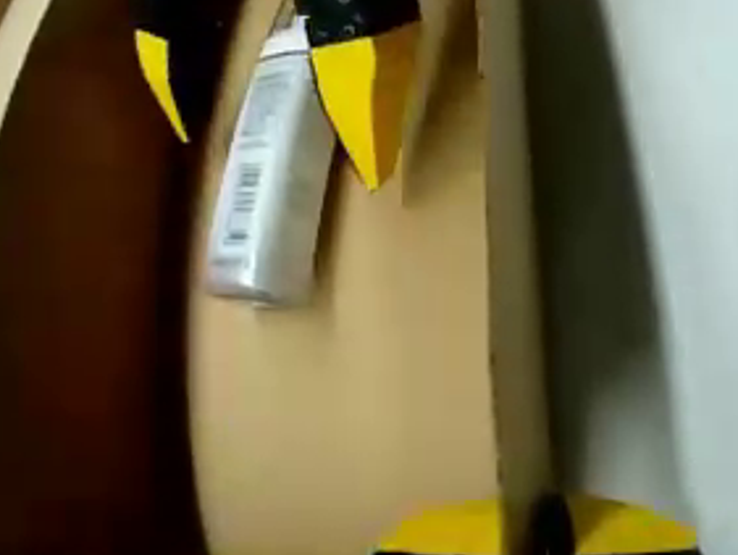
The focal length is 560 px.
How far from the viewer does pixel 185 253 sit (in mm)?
216

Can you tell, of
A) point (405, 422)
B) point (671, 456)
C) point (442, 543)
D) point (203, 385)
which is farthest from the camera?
point (203, 385)

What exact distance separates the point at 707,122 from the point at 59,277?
22.5 cm

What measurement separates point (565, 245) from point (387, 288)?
0.056m

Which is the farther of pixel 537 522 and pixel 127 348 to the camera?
pixel 127 348

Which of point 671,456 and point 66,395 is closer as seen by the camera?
point 671,456

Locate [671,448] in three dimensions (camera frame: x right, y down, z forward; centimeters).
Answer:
(8.1, 4.9, 13.2)

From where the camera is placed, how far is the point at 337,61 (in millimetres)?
139

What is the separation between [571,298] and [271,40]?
135 mm

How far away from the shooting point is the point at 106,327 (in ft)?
0.634

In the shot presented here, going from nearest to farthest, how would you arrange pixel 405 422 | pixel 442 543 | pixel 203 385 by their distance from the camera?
pixel 442 543 → pixel 405 422 → pixel 203 385

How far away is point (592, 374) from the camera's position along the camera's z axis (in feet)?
0.480

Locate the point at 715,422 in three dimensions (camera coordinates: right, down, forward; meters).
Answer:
(0.093, 0.042, 0.128)

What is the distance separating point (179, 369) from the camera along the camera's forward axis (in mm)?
205

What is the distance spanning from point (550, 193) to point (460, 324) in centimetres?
4.9

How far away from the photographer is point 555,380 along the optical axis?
0.493 ft

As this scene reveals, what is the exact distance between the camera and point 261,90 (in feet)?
0.586

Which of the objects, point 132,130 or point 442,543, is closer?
point 442,543

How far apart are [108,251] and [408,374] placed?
0.408 ft

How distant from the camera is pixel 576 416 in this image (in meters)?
0.145

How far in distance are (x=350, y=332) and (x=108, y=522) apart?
0.116 meters

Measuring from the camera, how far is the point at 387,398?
0.544 ft

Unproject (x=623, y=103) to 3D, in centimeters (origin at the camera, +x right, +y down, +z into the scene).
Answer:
(8.0, -5.7, 15.9)
